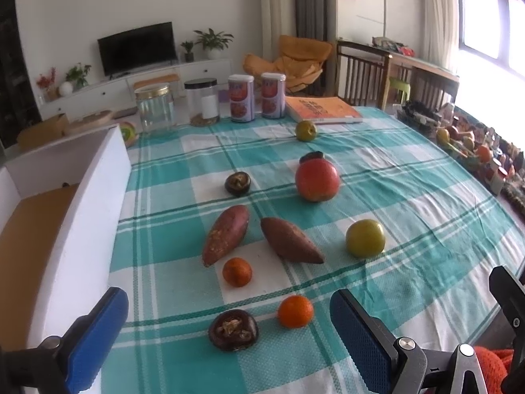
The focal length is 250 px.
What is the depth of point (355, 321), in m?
0.084
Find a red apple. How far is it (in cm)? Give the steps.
Location: (318, 181)
Endpoints: (311, 159), (323, 200)
Size in pixels = sqrt((323 - 311)^2 + (200 - 159)^2) = 43 px
Physical size ≈ 6.1 cm
Distance = focal length * physical size / size in pixels = 250 * 6.1 / 43 = 35.5 cm
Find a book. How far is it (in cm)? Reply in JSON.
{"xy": [322, 110], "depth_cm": 59.3}
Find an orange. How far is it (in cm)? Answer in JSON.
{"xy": [295, 311], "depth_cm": 21.4}
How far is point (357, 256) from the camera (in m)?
0.272
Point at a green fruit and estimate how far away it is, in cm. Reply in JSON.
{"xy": [365, 235], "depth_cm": 25.9}
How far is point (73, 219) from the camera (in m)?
0.217
